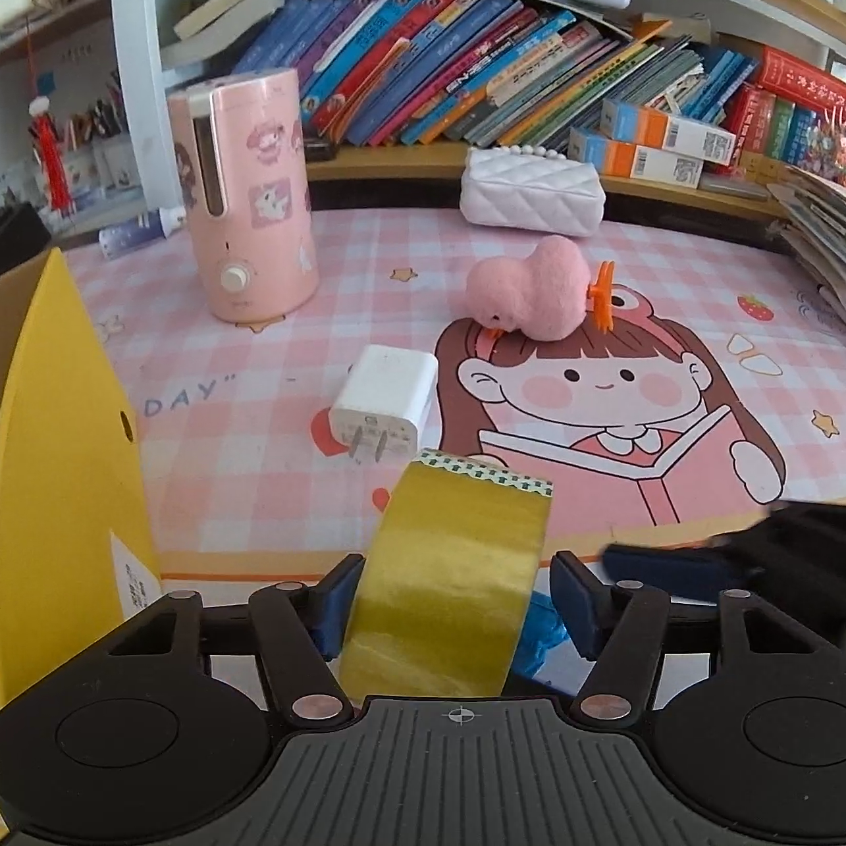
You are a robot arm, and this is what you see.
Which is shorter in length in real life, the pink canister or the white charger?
The white charger.
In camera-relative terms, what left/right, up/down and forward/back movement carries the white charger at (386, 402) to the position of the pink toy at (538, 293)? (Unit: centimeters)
Right: 8.0 cm; up: 6.8 cm; forward: 4.7 cm.
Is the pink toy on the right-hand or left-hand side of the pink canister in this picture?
Right.
